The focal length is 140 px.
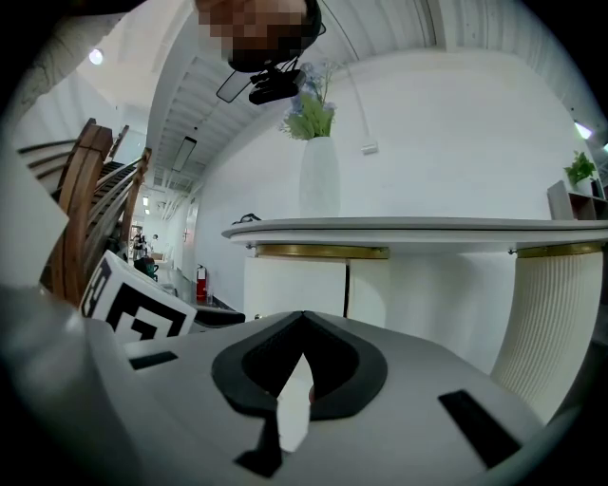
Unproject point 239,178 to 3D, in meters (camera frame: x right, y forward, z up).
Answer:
(-0.749, 1.514, 0.723)

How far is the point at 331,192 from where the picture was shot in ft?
0.750

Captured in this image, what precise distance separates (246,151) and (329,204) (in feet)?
6.056

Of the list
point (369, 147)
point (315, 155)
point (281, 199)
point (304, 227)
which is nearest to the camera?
point (304, 227)

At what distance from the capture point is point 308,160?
0.238 meters

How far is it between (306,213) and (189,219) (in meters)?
3.713

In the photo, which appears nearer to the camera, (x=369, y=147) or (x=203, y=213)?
(x=369, y=147)

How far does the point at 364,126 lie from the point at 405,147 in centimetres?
30.9

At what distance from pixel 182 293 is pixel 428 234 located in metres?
2.697

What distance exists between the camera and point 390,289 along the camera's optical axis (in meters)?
0.556

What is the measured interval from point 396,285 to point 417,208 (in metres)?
0.361

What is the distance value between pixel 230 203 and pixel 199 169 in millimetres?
2249

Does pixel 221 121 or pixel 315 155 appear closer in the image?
pixel 315 155

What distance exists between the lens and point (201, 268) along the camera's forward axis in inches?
63.96

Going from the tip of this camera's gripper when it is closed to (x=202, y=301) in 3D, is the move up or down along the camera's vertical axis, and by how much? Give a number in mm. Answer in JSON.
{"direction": "down", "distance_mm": 729}

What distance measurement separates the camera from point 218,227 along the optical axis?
1671 millimetres

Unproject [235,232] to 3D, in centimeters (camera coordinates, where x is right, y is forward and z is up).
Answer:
(-12.8, 25.0, 1.7)

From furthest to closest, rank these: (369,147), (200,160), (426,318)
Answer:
1. (200,160)
2. (369,147)
3. (426,318)

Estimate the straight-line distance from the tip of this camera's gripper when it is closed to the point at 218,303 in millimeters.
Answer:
1817

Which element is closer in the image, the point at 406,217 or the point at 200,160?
the point at 406,217

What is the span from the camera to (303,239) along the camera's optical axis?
0.634 ft

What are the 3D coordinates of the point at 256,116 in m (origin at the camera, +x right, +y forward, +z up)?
(-0.676, 1.581, 1.748)

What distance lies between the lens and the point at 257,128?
1493 mm

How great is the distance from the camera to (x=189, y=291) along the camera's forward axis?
182.3 centimetres

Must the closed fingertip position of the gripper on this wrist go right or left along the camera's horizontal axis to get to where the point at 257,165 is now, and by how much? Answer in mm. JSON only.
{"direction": "left", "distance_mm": 464}

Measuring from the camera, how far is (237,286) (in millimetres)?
1280

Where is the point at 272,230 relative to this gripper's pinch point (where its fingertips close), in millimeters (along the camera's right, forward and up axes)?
(-40, 99, 69)
